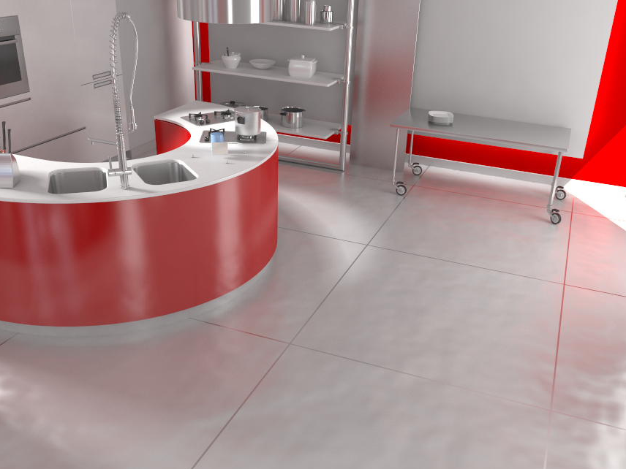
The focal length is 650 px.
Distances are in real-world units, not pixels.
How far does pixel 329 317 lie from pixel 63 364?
5.18 ft

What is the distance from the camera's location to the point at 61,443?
3.07m

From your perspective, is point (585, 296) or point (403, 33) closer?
point (585, 296)

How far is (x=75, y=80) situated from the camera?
5.90 metres

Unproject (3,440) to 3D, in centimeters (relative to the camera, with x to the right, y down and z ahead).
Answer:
(-145, 96, 308)

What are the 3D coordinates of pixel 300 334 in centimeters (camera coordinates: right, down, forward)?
(-7, 61, 394)

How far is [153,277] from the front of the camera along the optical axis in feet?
12.4

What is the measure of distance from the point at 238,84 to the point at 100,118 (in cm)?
158

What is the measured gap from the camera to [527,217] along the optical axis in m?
5.75

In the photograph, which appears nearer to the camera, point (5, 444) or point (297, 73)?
point (5, 444)

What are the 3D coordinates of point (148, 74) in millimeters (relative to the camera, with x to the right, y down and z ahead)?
(-1712, -1667, 6869)

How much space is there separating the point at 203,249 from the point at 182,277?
21 centimetres

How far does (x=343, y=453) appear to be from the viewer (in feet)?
9.98

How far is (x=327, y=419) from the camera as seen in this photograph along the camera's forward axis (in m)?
3.25

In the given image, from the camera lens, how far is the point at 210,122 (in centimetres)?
492

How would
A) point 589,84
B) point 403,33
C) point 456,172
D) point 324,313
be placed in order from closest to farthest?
point 324,313, point 589,84, point 403,33, point 456,172

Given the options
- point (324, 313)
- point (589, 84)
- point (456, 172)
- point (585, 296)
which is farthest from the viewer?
point (456, 172)

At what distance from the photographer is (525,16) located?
5.80 m

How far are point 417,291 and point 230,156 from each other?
61.6 inches

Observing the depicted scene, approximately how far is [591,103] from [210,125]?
347 centimetres

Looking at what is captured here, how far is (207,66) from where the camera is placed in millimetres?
6686

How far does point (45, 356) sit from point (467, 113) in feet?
14.5

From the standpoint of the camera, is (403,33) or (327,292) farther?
(403,33)
